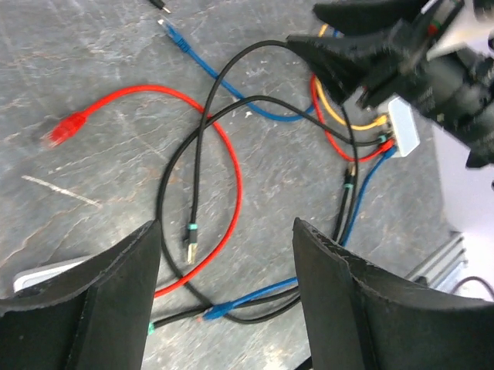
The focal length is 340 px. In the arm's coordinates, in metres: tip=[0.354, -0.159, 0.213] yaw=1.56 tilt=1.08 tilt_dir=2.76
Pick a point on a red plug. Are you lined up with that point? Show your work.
Red plug: pixel (70, 125)
Where the gripper would land if it went straight down: (108, 220)
Offset right in the picture ≈ -0.039 m
Offset up in the picture ≈ 0.082 m
Picture right, in the arm's axes = (cos(yaw), sin(yaw)) = (cos(1.56), sin(1.56)) = (0.011, 1.000)
Picture up, in the arm's axes = (-sin(yaw), cos(yaw)) = (-1.000, 0.011)
Move = offset right × picture right + offset up × picture up = -0.039 × (0.011, 1.000) + 0.082 × (-1.000, 0.011) = (-0.082, -0.038) m
Goal = tip + move = (0.354, -0.159) + (-0.082, -0.038) = (0.272, -0.197) m
Distance to move = √((-0.082)² + (-0.038)²) = 0.090 m
Lined up (within 0.02 m)? 0.090 ≥ 0.02, so no
